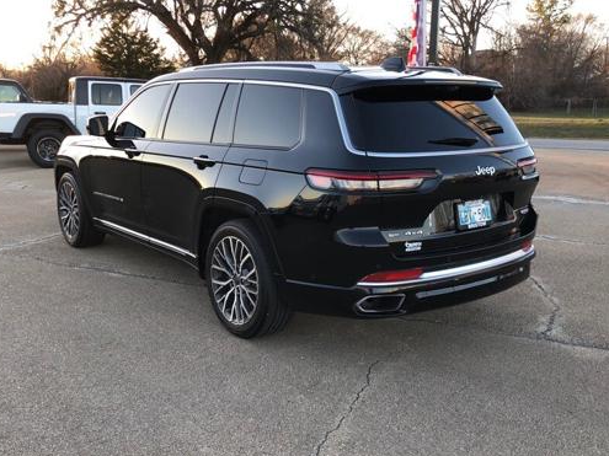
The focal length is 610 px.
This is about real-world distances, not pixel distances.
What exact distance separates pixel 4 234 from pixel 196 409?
16.0 ft

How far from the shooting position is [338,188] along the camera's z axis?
3.27 metres

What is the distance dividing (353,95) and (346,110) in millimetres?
110

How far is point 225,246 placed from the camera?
4.11 metres

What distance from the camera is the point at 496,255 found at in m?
3.81

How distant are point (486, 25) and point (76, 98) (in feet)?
104

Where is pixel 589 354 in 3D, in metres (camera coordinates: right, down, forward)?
(1.83, 0.81, 3.90)

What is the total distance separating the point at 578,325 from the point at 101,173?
4.23m

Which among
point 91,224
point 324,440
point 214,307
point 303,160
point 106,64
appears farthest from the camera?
point 106,64

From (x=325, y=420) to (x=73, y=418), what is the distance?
1289 millimetres

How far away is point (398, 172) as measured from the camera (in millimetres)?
3271

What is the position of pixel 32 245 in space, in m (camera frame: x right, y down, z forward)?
(-2.94, 0.19, 6.50)

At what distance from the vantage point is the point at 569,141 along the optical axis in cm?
2262

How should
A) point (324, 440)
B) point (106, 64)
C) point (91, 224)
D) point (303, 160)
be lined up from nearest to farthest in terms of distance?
point (324, 440) → point (303, 160) → point (91, 224) → point (106, 64)

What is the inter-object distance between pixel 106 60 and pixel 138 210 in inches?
1406

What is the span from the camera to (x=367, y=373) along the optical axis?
364 centimetres

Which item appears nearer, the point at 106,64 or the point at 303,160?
the point at 303,160

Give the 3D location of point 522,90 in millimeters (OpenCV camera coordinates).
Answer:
(17341, -10969, 48543)

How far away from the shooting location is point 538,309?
4709 mm

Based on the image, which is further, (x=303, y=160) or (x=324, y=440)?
(x=303, y=160)

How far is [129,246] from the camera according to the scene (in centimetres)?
651

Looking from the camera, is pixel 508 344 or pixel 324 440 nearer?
pixel 324 440

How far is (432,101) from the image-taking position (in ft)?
12.0
